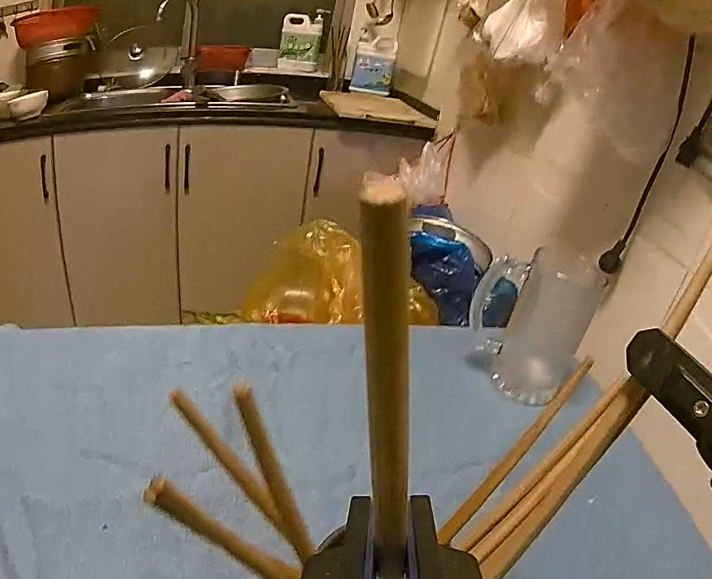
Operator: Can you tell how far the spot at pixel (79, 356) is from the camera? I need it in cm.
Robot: It's 43.8 cm away.
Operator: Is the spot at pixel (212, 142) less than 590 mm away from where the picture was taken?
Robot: No
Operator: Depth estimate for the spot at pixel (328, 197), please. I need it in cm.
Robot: Estimated at 142.4 cm.
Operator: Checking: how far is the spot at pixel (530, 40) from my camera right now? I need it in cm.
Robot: 78.2 cm, roughly.
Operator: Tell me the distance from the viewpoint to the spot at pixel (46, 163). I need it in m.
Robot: About 1.155 m from the camera.
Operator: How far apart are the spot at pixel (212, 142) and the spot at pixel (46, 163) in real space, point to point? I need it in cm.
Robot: Best guess: 48.7 cm.
